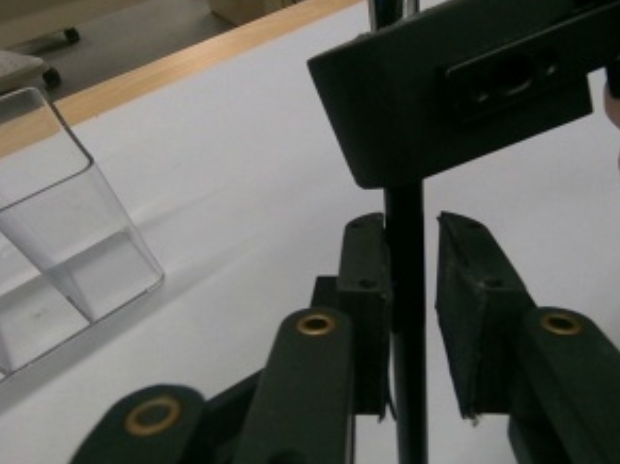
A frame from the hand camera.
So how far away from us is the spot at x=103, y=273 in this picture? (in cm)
24.4 cm
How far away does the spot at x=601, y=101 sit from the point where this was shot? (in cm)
32.6 cm
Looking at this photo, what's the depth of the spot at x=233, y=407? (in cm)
6.5 cm
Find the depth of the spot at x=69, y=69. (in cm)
180.2 cm
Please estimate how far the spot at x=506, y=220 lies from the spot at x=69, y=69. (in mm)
1925 mm
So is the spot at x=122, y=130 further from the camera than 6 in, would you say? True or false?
true
